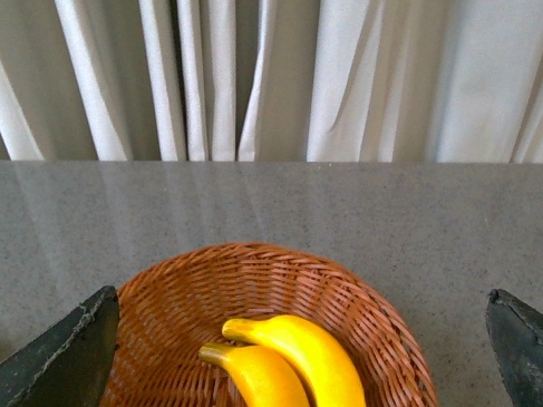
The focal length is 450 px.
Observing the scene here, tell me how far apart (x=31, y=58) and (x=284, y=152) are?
369 millimetres

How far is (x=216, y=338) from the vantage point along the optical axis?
36.1cm

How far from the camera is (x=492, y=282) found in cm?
43.3

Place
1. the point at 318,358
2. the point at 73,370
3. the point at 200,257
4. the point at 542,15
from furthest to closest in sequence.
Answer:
the point at 542,15 → the point at 200,257 → the point at 318,358 → the point at 73,370

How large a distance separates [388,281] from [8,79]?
21.01 inches

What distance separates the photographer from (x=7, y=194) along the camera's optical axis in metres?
0.572

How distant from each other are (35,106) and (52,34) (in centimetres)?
10.5

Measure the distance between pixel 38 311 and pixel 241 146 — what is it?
1.088 ft

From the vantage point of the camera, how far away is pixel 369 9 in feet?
1.633

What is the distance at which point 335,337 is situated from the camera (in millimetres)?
345

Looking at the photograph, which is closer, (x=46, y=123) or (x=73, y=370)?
(x=73, y=370)

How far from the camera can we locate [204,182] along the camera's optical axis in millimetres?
595

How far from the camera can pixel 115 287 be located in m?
0.430

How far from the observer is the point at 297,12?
53.0cm

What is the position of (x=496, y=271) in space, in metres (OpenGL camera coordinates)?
(0.226, -0.069, -0.447)

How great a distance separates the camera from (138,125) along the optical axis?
64.1cm

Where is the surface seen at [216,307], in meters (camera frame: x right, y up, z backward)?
(-0.046, -0.087, -0.374)

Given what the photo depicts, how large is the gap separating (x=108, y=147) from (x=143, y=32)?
171mm

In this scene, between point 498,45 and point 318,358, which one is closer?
point 318,358

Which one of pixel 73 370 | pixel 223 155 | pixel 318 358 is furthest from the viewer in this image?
pixel 223 155

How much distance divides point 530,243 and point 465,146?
0.183 meters

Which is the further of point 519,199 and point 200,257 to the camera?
point 519,199

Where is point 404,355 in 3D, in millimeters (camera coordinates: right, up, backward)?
(87, -100, -292)
